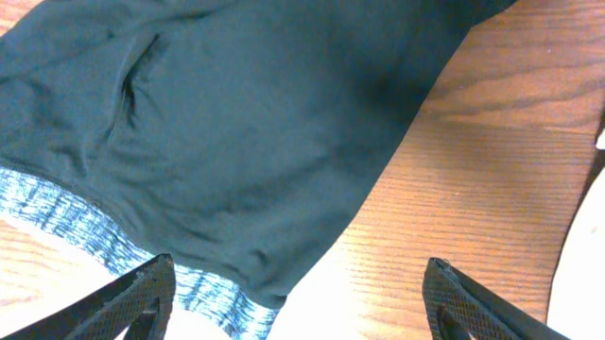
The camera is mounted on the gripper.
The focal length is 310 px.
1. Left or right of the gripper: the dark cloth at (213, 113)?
left
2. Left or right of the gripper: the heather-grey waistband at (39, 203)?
left
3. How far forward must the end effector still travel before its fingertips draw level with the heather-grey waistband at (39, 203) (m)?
~0.148 m
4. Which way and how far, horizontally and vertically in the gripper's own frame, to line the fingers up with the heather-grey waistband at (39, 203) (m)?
left: 0.221 m; down: 0.062 m
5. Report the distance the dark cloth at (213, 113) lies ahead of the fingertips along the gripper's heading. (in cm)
~17.4 cm
